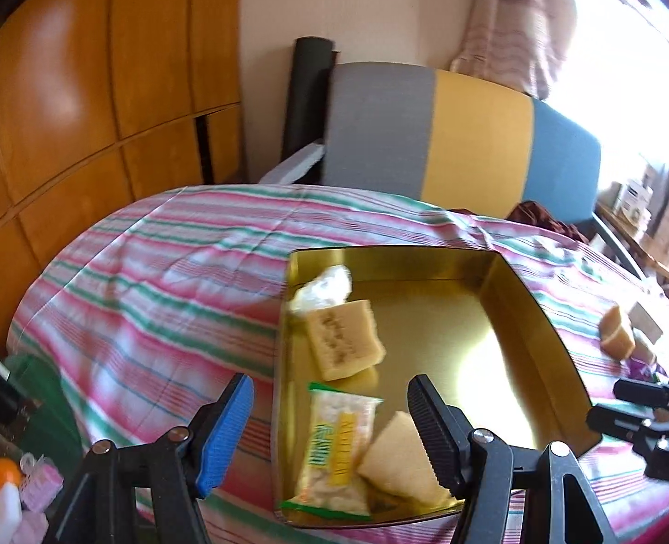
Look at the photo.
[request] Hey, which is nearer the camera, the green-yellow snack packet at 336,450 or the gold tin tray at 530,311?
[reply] green-yellow snack packet
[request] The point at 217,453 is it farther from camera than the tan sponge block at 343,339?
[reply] No.
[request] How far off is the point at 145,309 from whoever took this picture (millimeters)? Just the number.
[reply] 304
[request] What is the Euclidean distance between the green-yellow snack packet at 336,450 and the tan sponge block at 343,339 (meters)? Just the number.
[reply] 0.098
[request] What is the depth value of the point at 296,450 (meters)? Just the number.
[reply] 0.187
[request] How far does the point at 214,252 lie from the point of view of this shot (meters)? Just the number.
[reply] 0.403
